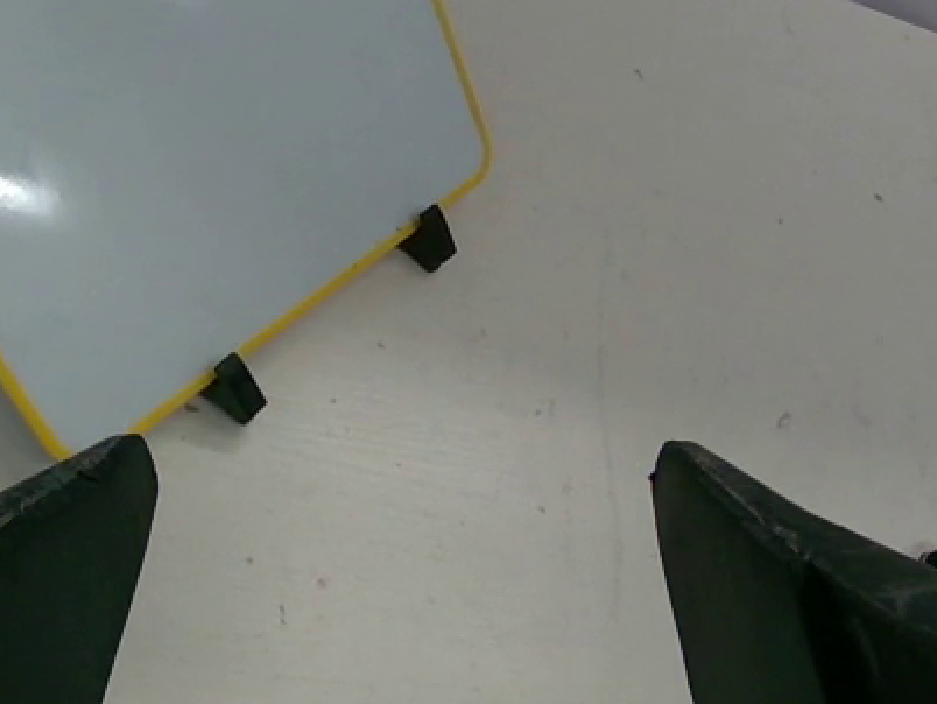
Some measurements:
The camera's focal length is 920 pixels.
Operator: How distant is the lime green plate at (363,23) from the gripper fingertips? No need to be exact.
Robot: no lime green plate in view
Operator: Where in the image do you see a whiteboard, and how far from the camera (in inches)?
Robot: (136,92), 15 inches
